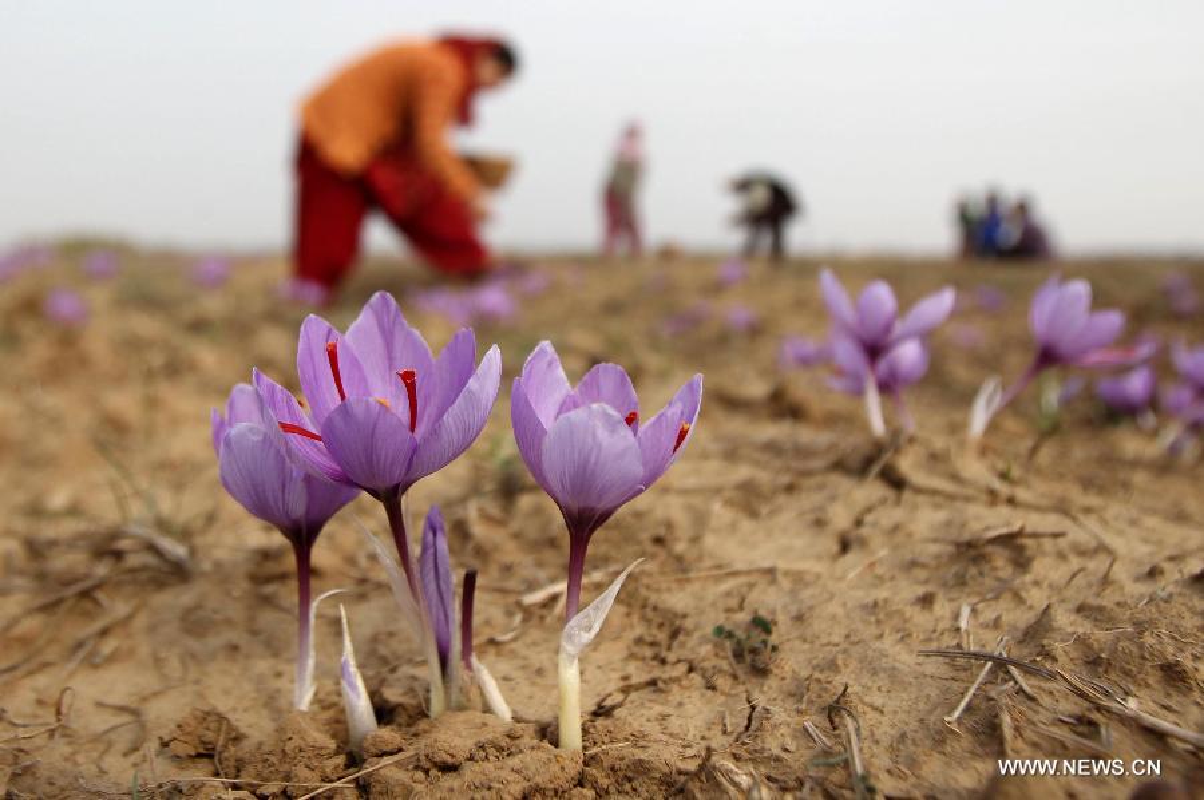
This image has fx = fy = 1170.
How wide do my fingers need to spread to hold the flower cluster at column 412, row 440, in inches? Roughly 3.9 inches.
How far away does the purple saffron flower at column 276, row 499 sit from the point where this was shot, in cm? Roughly 28.6 centimetres.
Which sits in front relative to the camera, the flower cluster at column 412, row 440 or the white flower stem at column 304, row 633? The flower cluster.
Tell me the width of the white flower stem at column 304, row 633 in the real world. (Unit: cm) Roughly 0.4 centimetres.
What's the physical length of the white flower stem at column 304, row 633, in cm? Roughly 4.4 centimetres.
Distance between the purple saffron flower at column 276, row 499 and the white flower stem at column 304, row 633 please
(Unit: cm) Roughly 4.3 centimetres.
